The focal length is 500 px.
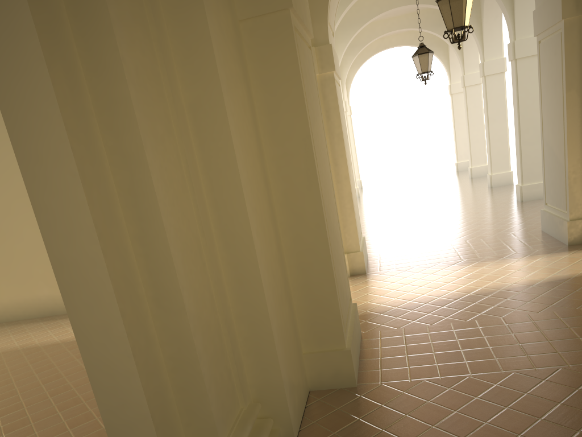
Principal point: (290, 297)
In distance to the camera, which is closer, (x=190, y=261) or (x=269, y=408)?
(x=190, y=261)

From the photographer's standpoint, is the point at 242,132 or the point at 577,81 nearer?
the point at 242,132

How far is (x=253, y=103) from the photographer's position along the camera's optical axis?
4.44m

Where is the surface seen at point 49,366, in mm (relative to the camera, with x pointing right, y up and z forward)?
(-3700, -1050, 7615)

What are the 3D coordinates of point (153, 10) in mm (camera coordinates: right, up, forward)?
(-915, 1914, 3318)

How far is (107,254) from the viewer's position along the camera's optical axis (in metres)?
2.93

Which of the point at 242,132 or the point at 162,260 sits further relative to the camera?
the point at 242,132

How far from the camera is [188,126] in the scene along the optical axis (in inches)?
144

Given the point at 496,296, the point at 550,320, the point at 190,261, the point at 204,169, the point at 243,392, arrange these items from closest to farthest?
1. the point at 190,261
2. the point at 204,169
3. the point at 243,392
4. the point at 550,320
5. the point at 496,296

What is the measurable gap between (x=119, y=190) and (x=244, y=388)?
6.21ft

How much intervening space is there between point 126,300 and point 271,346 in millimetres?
1412

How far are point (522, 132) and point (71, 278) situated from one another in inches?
513

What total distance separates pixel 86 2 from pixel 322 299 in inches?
123

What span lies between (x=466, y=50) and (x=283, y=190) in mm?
18071

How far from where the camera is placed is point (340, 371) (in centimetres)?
514

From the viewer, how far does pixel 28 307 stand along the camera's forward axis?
10907mm

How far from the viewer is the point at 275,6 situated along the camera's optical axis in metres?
4.21

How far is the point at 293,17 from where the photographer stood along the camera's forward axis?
14.4 feet

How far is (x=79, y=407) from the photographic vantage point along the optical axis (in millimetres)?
5961

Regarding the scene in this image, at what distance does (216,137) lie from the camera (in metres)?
3.68

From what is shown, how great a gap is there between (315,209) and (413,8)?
17.5m

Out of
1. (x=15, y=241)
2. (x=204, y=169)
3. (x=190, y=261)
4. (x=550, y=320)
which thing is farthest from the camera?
(x=15, y=241)

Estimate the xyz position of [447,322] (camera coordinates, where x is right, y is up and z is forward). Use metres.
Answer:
(2.00, -0.32, 6.35)
